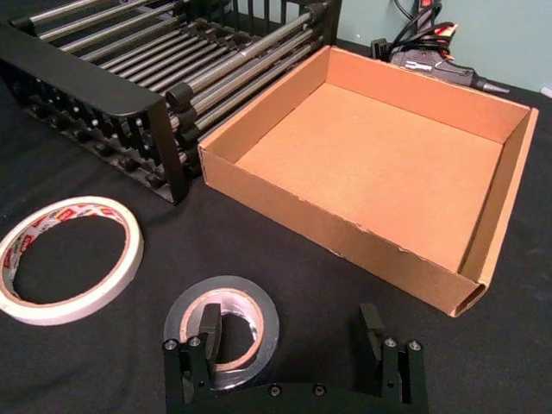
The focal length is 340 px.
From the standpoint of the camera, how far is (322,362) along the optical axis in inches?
7.40

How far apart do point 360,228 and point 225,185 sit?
10.8 centimetres

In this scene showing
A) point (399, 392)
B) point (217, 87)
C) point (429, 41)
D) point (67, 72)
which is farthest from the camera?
point (429, 41)

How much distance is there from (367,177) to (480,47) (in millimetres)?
235

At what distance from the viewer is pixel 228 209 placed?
0.258 metres

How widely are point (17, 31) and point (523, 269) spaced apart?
0.401 meters

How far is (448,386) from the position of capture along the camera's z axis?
181 mm

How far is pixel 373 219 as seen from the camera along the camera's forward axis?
0.253 meters

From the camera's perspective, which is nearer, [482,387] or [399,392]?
[399,392]

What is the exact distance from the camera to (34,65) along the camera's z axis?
221mm

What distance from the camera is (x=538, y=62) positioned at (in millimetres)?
355

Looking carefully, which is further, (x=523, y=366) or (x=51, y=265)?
(x=51, y=265)

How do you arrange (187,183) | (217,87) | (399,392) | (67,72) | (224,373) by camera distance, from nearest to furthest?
1. (399,392)
2. (224,373)
3. (67,72)
4. (217,87)
5. (187,183)

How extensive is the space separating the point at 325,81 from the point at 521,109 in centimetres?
18.8

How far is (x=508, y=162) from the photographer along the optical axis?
0.261 meters

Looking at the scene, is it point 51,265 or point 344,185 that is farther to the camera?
point 344,185

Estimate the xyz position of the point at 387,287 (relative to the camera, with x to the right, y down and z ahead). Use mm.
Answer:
(70, 49, 218)

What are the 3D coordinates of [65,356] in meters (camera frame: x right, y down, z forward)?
(-0.118, 0.081, 0.187)

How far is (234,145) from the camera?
27.5 centimetres

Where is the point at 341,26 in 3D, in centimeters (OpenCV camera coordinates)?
(8.3, -24.6, 44.6)

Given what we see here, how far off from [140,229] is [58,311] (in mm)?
73

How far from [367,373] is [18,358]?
193 millimetres

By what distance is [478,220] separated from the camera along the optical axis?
0.255 metres
